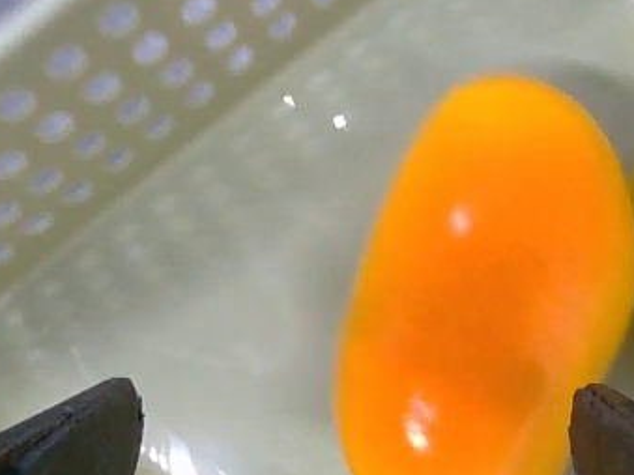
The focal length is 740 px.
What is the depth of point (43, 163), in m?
0.18
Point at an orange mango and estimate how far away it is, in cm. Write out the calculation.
Location: (494, 288)
Endpoints: (359, 268), (603, 373)
Apparent size = √((603 - 359)² + (373 - 268)²) = 266 px
Actual size ≈ 6.4 cm
Distance = focal length · actual size / apparent size = 740 · 6.4 / 266 = 17.8 cm
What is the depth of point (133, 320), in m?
0.23
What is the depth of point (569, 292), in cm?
16.7
